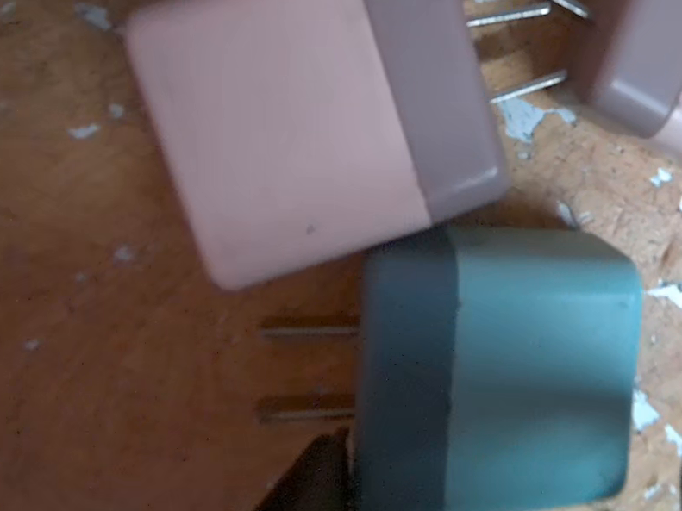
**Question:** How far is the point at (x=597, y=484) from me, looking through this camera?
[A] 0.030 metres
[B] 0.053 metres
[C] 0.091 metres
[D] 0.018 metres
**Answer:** [C]

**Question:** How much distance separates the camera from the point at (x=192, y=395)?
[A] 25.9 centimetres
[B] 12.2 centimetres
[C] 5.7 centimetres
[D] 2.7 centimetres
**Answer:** [B]

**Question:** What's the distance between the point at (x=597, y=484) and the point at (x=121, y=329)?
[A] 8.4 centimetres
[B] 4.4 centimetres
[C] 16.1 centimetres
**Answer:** [A]

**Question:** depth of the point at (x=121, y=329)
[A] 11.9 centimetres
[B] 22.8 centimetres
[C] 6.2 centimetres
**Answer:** [A]

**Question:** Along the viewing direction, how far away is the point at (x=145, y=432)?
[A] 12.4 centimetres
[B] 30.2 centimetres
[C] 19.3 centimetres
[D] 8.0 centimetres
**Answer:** [A]

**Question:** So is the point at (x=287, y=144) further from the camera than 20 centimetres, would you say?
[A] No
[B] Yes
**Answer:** [A]

